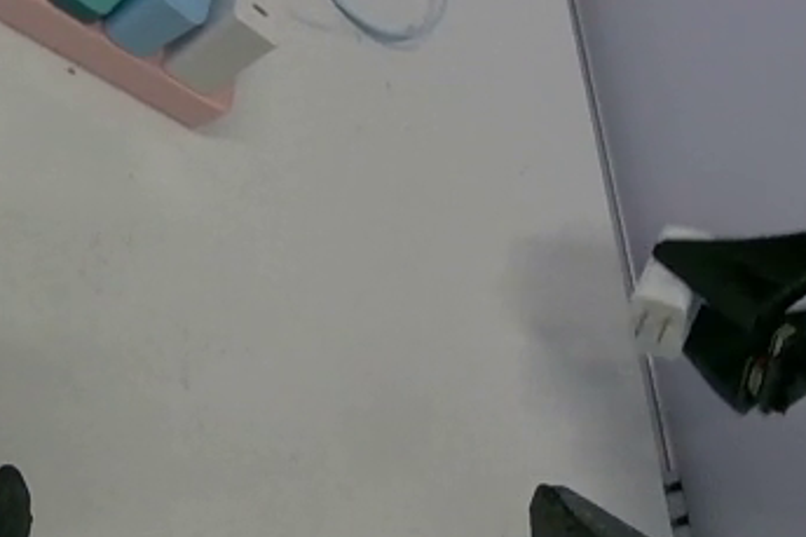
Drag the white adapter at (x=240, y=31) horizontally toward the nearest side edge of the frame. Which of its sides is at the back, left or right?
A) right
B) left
A
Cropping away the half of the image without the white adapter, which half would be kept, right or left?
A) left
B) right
A
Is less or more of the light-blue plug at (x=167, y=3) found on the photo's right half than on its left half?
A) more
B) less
B
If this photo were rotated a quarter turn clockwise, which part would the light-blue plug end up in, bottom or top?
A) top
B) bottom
A
